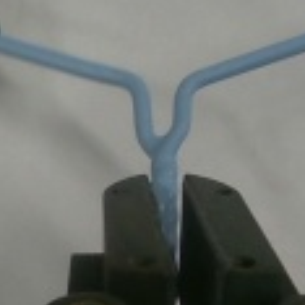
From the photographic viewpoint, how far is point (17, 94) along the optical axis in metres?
0.175

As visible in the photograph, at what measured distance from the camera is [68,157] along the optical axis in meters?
0.172

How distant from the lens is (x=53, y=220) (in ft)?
0.550

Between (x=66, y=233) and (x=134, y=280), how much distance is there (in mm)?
95

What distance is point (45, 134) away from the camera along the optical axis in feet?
0.568

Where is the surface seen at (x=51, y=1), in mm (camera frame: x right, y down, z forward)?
(-33, -48, 182)

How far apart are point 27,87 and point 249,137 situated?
0.070m

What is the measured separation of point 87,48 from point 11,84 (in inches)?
1.03

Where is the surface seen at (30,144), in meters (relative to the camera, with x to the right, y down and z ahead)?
(-0.038, -0.002, 0.172)

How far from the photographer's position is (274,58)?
7.07 inches

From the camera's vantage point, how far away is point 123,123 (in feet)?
0.573

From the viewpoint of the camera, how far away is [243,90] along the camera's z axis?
0.178 m

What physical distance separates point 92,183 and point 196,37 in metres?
0.056

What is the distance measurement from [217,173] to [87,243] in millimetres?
44

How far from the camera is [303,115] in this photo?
177mm

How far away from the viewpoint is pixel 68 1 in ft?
0.598

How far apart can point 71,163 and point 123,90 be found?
2.8 centimetres

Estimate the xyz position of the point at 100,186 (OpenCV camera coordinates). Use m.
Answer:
(-0.016, 0.010, 0.170)
